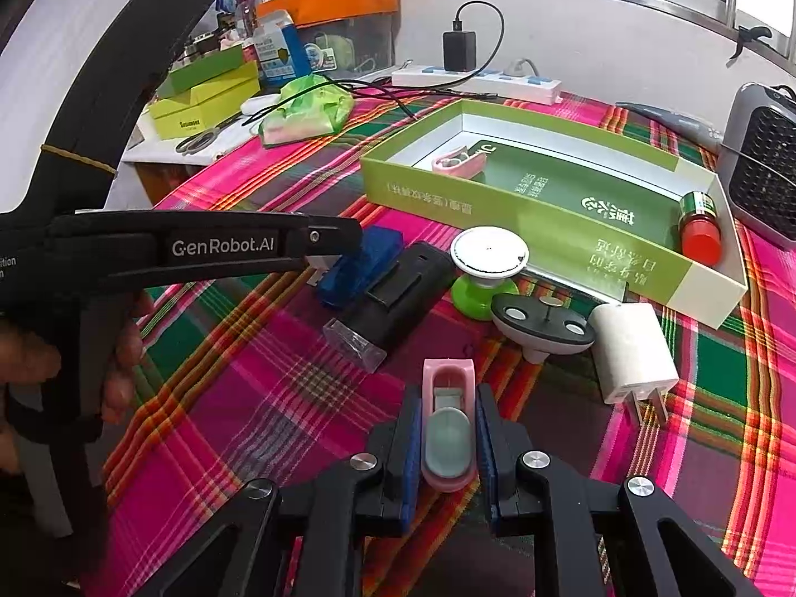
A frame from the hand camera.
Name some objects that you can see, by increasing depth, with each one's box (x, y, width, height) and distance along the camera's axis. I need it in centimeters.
1. white power adapter: [588, 303, 91, 101], 12.1 cm
2. red bottle: [679, 191, 43, 76], 16.0 cm
3. green cardboard box: [361, 100, 386, 228], 16.7 cm
4. green plastic bag: [259, 74, 95, 73], 30.3 cm
5. white power strip: [391, 66, 170, 39], 37.0 cm
6. yellow box: [148, 61, 112, 78], 40.1 cm

